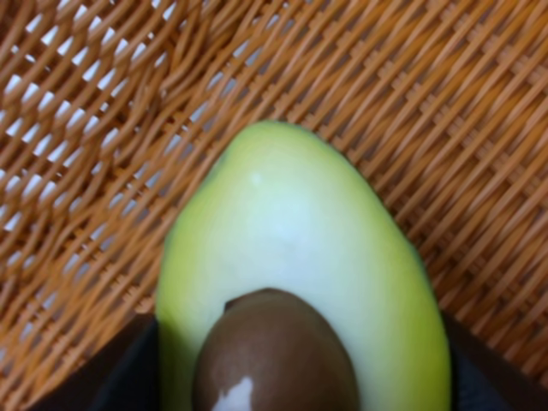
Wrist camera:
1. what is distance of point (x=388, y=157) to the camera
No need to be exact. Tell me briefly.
Roughly 6 inches.
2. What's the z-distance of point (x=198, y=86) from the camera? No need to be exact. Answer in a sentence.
Point (x=198, y=86) sits about 6 inches away.
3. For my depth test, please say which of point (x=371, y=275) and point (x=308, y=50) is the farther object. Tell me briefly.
Farther: point (x=308, y=50)
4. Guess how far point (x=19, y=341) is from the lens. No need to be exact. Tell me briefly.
Roughly 6 inches from the viewpoint.
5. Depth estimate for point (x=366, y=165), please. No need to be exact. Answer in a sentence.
Point (x=366, y=165) sits about 6 inches away.
